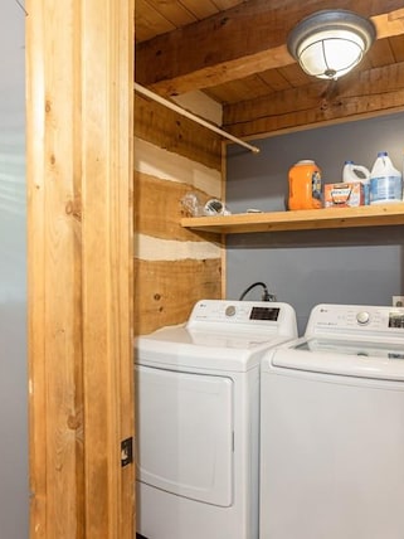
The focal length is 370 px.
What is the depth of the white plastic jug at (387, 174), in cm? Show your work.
Edge pixels: (384, 151), (384, 203)
True span: about 24.6 cm
Apparent span = 203 - 151 = 52 px
Distance from the camera = focal length * true span / apparent span = 370 * 24.6 / 52 = 175.0 cm
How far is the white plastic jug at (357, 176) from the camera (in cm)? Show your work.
Edge pixels: (364, 166), (363, 203)
True span: about 19.4 cm
Apparent span = sqrt((364 - 363)^2 + (203 - 166)^2) = 37 px
Distance from the camera = focal length * true span / apparent span = 370 * 19.4 / 37 = 194.0 cm
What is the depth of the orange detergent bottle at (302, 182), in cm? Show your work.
Edge pixels: (304, 159), (304, 210)
True span: about 27.4 cm
Apparent span = 210 - 159 = 51 px
Distance from the camera = focal length * true span / apparent span = 370 * 27.4 / 51 = 198.8 cm
